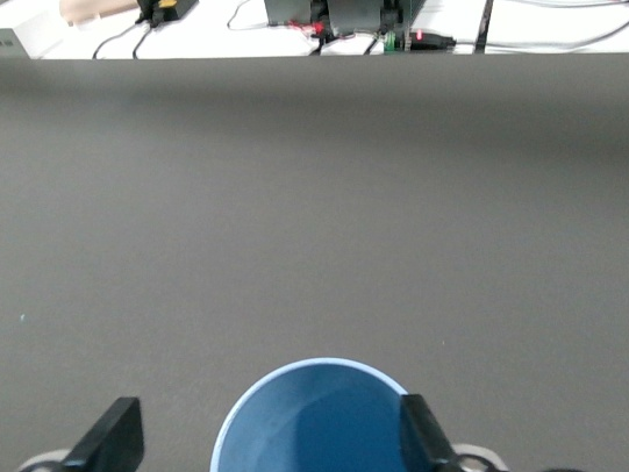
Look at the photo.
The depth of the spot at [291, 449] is 0.200 m.
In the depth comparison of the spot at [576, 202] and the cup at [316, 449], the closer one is the cup at [316, 449].
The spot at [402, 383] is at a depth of 0.276 m.
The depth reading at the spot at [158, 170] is 0.490 m.
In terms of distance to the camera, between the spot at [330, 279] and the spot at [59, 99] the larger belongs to the spot at [59, 99].
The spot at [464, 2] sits 0.675 m from the camera.
